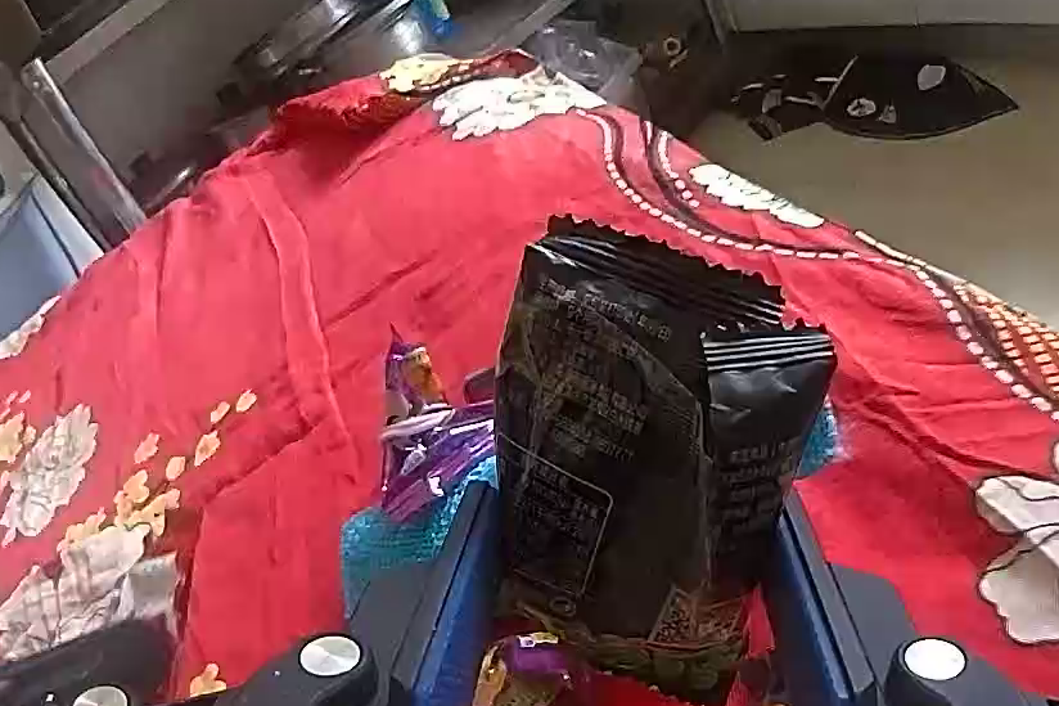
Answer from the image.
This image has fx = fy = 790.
[request] Using the black packet as the anchor, say whether the blue towel at (395, 536) is right or left of it in the image.
[reply] left
[request] Is the black packet too wide to grasp if the fingers open to 22 mm? Yes or no?
[reply] yes
[request] Which way does the blue towel at (395, 536) need to move relative to the camera to reach the black packet, farther or closer?
[reply] closer
